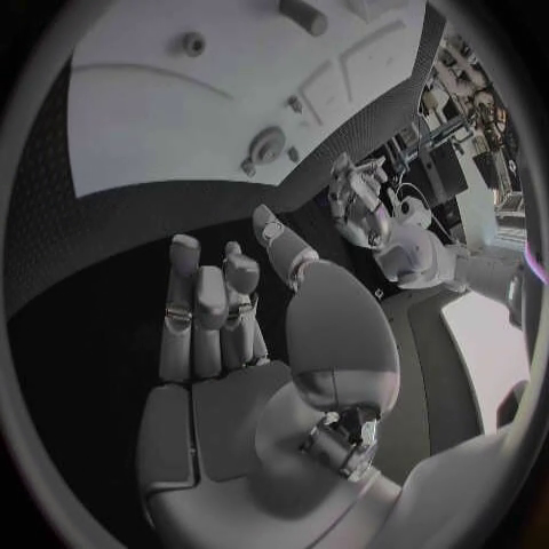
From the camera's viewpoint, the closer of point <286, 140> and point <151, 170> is point <151, 170>.
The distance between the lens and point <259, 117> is 0.155 m.
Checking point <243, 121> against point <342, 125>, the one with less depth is point <243, 121>.
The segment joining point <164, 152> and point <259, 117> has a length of 0.117 m.
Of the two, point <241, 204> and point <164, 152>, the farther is point <241, 204>.
